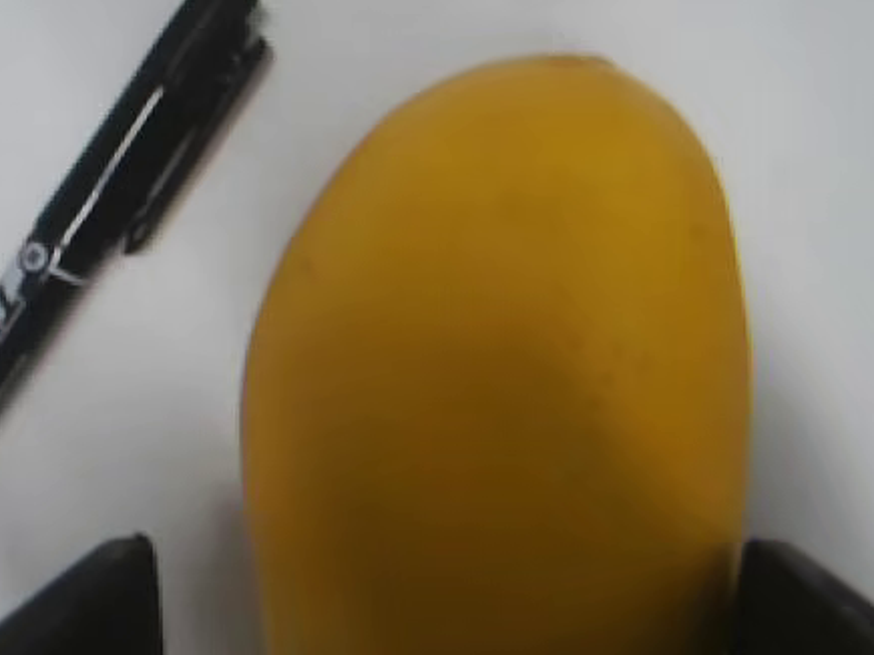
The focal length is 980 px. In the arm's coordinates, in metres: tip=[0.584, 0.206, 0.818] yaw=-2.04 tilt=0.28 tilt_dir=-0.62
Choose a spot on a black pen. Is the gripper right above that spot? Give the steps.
Black pen: at (109, 205)
Where the gripper would land: (440, 605)
Error right in the picture ≈ -0.049 m
Error up in the picture ≈ 0.049 m
Picture right, in the arm's axes = (cos(yaw), sin(yaw)) = (cos(-2.04), sin(-2.04)) = (-0.452, -0.892)
Picture up, in the arm's axes = (-sin(yaw), cos(yaw)) = (0.892, -0.452)
Move = error right · picture right + error up · picture up = -0.049 · (-0.452, -0.892) + 0.049 · (0.892, -0.452) = (0.066, 0.022) m
Target = tip + move = (0.584, 0.206) + (0.066, 0.022) = (0.650, 0.228) m
Distance to move = √(0.066² + 0.022²) = 0.070 m
Lined up (within 0.02 m)? 0.070 ≥ 0.02, so no
